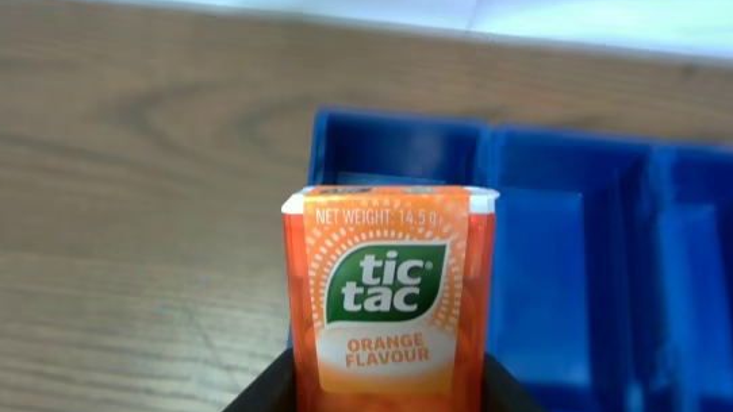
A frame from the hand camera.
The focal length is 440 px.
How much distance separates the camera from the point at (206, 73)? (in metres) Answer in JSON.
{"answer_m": 0.34}
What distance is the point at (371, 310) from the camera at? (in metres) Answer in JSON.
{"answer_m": 0.07}
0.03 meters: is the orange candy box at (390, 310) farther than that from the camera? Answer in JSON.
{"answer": true}
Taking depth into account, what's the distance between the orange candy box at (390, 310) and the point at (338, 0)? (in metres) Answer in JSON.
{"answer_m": 0.30}
